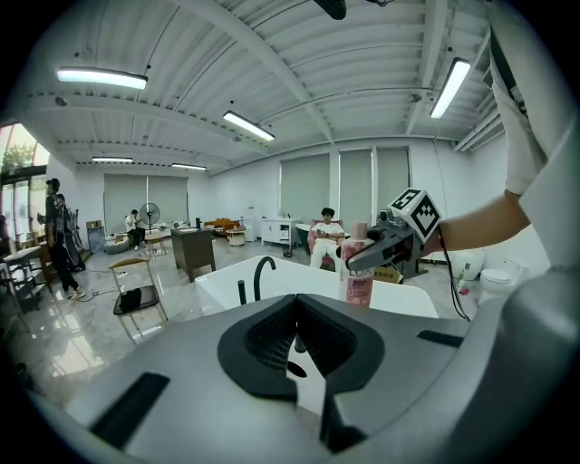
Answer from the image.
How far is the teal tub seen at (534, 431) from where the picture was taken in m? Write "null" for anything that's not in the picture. null
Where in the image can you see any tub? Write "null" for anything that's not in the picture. (399, 300)
